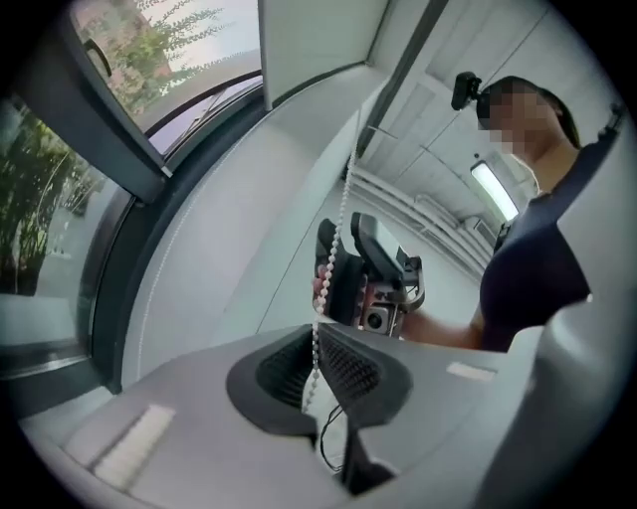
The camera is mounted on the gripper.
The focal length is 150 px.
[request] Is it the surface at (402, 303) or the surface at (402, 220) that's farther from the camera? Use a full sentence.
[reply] Of the surface at (402, 303) and the surface at (402, 220), the one with the larger depth is the surface at (402, 220).
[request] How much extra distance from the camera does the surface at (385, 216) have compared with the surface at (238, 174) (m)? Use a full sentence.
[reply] From the viewpoint, the surface at (385, 216) is farther than the surface at (238, 174) by approximately 1.86 m.
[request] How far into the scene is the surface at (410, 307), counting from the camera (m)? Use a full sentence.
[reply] The distance from the camera to the surface at (410, 307) is 0.16 m.
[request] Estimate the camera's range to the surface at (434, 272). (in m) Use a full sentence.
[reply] The surface at (434, 272) appears at a camera distance of 2.17 m.
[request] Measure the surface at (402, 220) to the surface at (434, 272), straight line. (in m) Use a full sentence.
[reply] A straight line from the surface at (402, 220) to the surface at (434, 272) would be 1.09 m long.
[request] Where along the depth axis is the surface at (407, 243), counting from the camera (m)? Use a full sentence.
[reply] The surface at (407, 243) is at a depth of 2.15 m.
